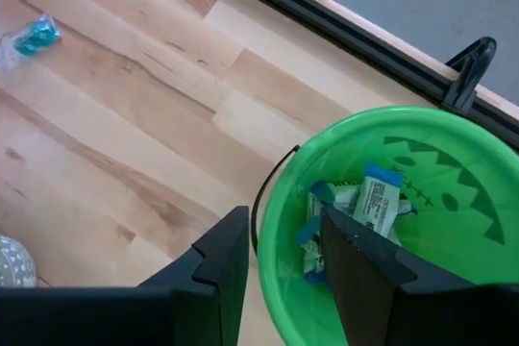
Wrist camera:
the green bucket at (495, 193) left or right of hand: right
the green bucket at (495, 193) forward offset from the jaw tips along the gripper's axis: 8.3 cm
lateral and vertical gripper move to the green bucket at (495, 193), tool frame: 13.6 cm right; 2.6 cm down
